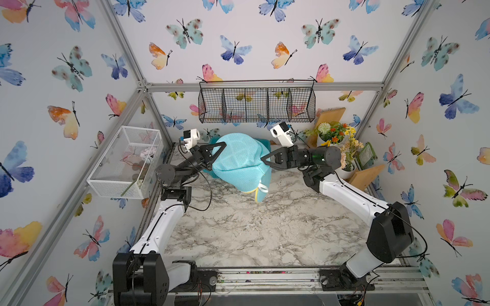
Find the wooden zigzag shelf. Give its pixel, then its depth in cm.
(334, 116), 99.9 cm
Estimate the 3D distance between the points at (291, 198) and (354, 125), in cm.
60.7
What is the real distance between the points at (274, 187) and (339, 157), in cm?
52.6
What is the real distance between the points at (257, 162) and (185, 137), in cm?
25.9
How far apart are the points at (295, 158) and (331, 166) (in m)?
0.100
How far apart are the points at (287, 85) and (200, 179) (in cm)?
67.7
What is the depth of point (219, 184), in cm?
104.3
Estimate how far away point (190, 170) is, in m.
0.599
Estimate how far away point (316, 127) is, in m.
1.026
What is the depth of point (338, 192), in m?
0.548
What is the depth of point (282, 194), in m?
1.006
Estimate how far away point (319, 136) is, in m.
1.018
